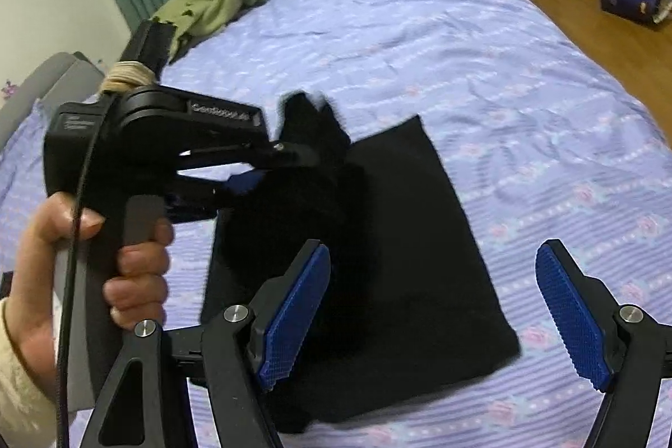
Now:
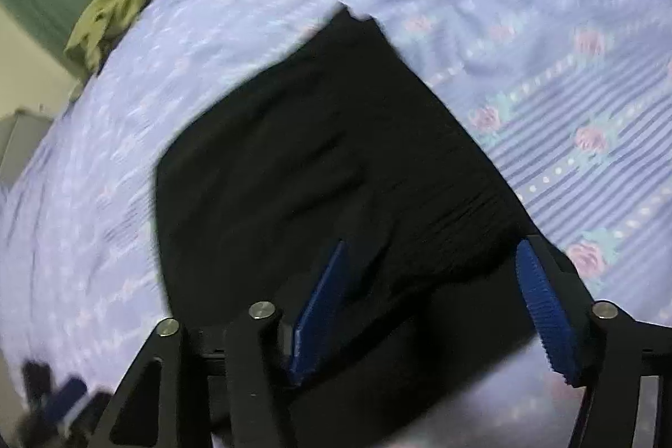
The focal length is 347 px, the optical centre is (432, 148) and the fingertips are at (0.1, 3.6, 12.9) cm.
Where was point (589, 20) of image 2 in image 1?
[591, 179]
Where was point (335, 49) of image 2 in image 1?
[399, 140]
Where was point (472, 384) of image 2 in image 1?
[449, 391]
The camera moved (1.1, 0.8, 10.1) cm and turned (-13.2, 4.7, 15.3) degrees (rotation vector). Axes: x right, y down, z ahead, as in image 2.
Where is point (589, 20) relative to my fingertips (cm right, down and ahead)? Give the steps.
In image 1: (591, 179)
Lens distortion: too large to triangulate
Depth: about 22.1 cm
Right of the camera: about 11.5 cm
Down from the camera: about -9.3 cm
From the fingertips = (right, down, depth) - fingertips = (11.5, -9.3, 22.1) - (0.1, 3.6, 12.9) = (11.4, -12.9, 9.2) cm
If I closed now, would that point be between the fingertips? no
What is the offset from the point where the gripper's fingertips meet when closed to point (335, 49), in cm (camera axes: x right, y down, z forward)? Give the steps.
In image 1: (399, 140)
Lens distortion: too large to triangulate
Depth: about 24.9 cm
Right of the camera: about -7.4 cm
Down from the camera: about -7.6 cm
From the fingertips = (right, down, depth) - fingertips = (-7.4, -7.6, 24.9) - (0.1, 3.6, 12.9) = (-7.5, -11.2, 12.0) cm
If I closed now, would that point be between the fingertips? no
